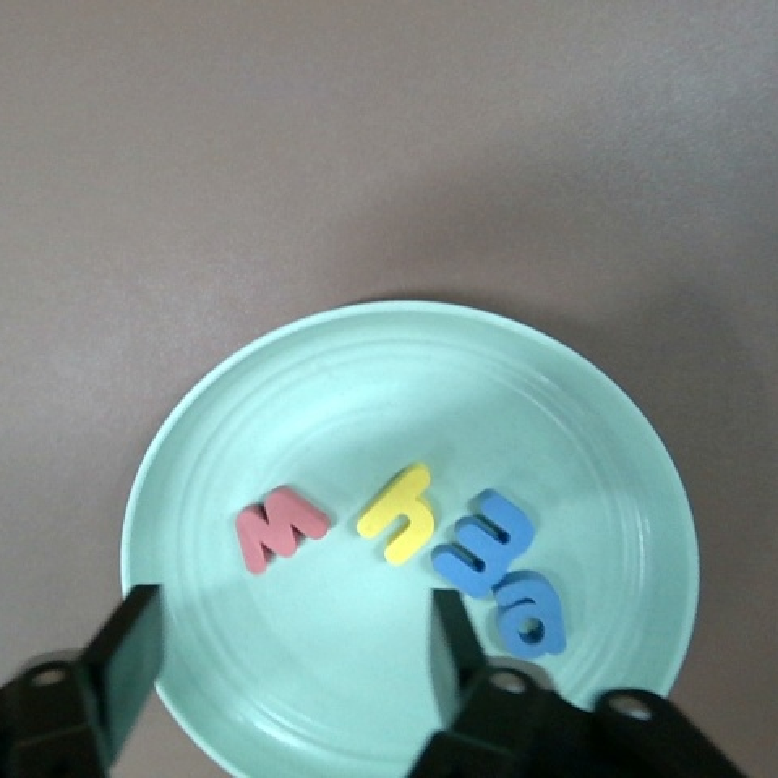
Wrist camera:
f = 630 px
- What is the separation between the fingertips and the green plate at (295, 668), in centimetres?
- 9.8 cm
